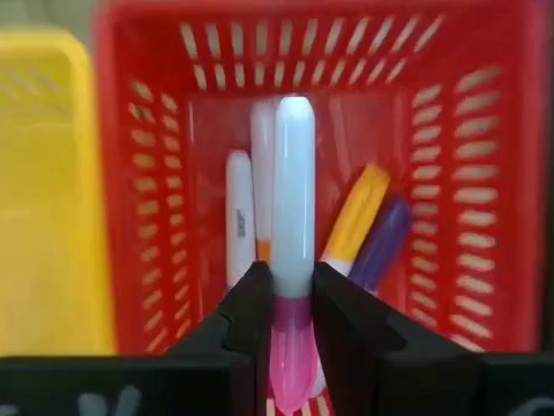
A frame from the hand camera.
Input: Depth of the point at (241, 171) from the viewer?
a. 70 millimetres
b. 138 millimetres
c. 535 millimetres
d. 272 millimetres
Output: b
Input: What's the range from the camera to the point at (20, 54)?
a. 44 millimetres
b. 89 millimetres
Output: b
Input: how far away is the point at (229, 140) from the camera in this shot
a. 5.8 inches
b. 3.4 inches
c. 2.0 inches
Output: a
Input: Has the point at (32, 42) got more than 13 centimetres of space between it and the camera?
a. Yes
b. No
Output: b
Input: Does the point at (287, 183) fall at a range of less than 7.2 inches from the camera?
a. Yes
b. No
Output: a
